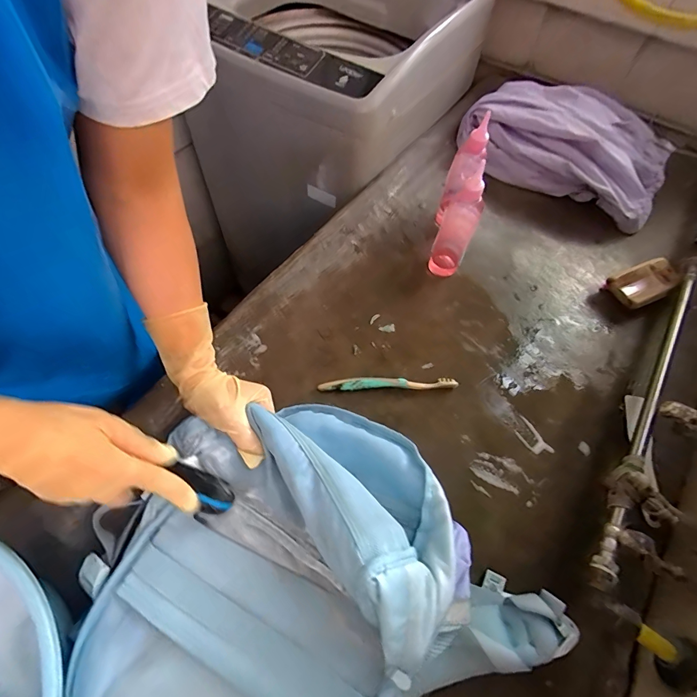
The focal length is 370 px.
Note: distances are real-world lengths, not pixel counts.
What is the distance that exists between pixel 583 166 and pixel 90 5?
2.327 feet

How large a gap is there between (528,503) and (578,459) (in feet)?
0.309

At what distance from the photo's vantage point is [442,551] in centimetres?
34.1

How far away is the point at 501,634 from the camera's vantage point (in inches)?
14.42

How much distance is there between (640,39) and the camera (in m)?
0.655

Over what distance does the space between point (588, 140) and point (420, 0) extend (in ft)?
1.414

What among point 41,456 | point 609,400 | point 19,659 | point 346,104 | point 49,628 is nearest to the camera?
point 41,456

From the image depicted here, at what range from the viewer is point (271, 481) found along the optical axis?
0.371 metres

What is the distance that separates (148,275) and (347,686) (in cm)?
40.9

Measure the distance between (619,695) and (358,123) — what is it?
2.493 ft

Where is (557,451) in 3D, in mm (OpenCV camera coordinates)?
(270, 133, 481)

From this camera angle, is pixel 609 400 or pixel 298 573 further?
pixel 609 400

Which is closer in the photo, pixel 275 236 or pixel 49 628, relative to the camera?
pixel 49 628

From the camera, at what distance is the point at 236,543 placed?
38.0 cm

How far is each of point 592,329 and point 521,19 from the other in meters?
0.791

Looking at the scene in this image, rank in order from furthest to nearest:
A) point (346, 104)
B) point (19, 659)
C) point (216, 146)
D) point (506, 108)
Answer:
1. point (216, 146)
2. point (506, 108)
3. point (346, 104)
4. point (19, 659)

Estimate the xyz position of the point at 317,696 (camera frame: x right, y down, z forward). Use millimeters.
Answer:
(-26, 298, 319)

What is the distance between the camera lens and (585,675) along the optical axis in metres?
0.362

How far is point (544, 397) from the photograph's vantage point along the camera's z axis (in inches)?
19.91

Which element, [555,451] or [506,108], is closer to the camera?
[555,451]

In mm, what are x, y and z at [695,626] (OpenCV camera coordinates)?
(310, 248, 332)

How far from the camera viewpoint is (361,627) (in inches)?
13.67

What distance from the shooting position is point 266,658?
1.094 feet
